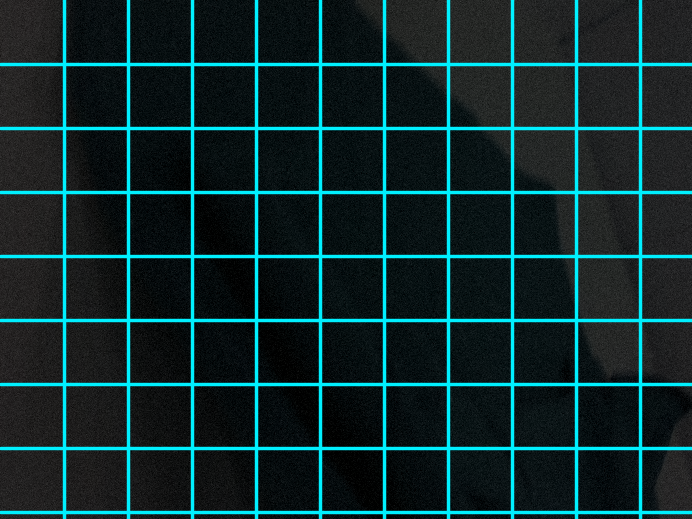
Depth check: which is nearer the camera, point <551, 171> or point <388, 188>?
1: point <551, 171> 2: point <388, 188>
2
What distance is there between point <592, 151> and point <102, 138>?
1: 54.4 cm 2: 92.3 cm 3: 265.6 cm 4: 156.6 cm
2
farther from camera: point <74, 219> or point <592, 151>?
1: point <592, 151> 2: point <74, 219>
1
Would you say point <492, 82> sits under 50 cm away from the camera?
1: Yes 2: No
2
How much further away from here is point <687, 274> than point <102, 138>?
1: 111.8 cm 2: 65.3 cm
2
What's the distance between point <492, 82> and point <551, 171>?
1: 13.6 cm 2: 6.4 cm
1
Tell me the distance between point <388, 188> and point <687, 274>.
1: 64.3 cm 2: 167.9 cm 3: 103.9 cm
1
